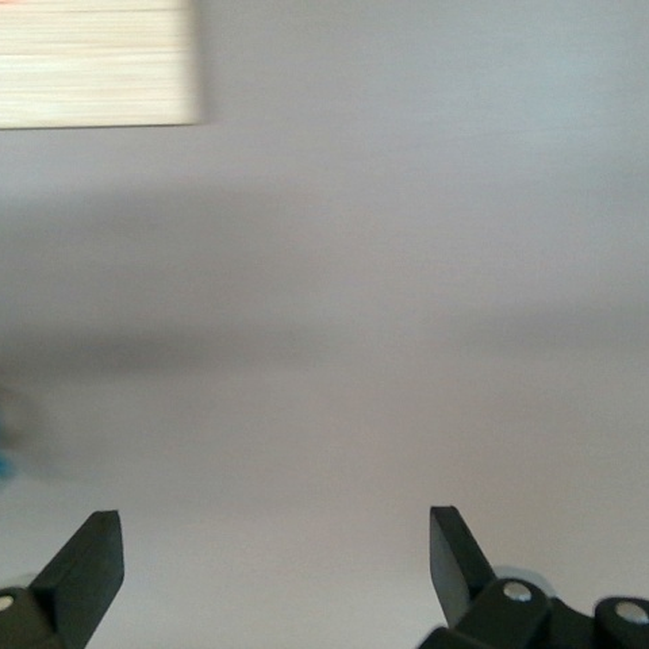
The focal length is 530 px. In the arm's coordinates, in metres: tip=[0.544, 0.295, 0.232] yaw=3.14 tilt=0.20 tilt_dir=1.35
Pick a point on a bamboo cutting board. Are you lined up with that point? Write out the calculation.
Bamboo cutting board: at (20, 64)
Spot straight below the gripper: (307, 309)
Error right in the picture ≈ -0.176 m
Error up in the picture ≈ 0.166 m
Picture right, in the arm's axes = (cos(yaw), sin(yaw)) = (cos(3.14), sin(3.14)) = (-1.000, 0.002)
Picture up, in the arm's axes = (-sin(yaw), cos(yaw)) = (-0.002, -1.000)
Move = error right * picture right + error up * picture up = -0.176 * (-1.000, 0.002) + 0.166 * (-0.002, -1.000) = (0.176, -0.166) m
Goal = tip + move = (0.544, 0.295) + (0.176, -0.166) = (0.720, 0.129) m
Length of the move = sqrt(0.176^2 + (-0.166)^2) = 0.242 m
Lined up (within 0.02 m)? 0.242 >= 0.02, so no
